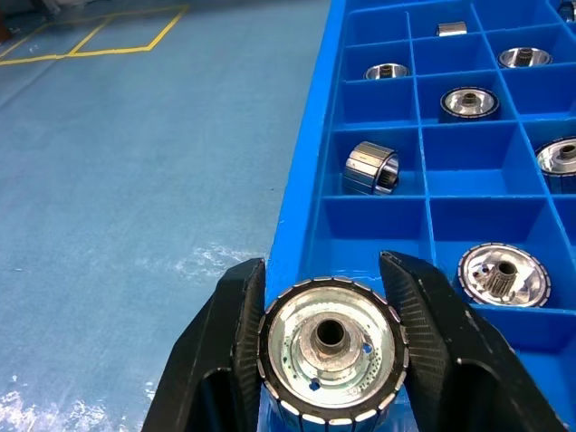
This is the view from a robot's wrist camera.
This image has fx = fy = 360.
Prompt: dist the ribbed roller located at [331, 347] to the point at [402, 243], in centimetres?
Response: ~12.6 cm

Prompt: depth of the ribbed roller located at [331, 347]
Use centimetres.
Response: ~8.1 cm

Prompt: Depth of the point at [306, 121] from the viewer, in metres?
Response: ~0.188 m

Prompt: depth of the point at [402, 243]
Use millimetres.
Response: ~194 mm

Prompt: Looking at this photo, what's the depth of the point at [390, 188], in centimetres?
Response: ~20.9 cm

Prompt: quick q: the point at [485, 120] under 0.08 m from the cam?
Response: No

